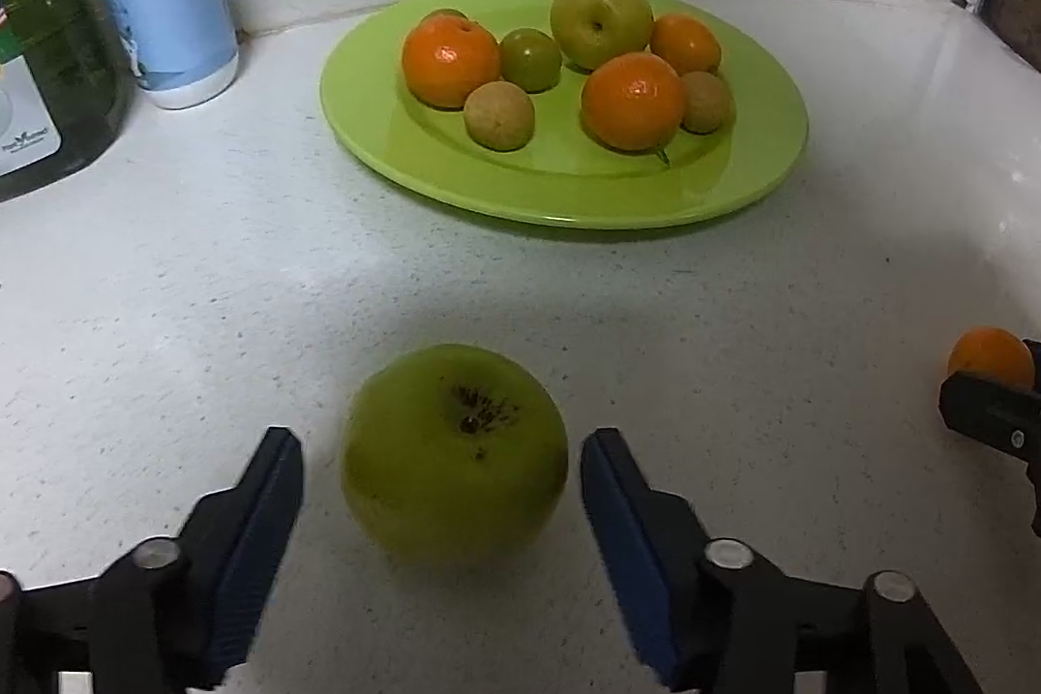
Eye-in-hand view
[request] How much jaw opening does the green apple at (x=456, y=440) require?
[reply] 4.3cm or so.
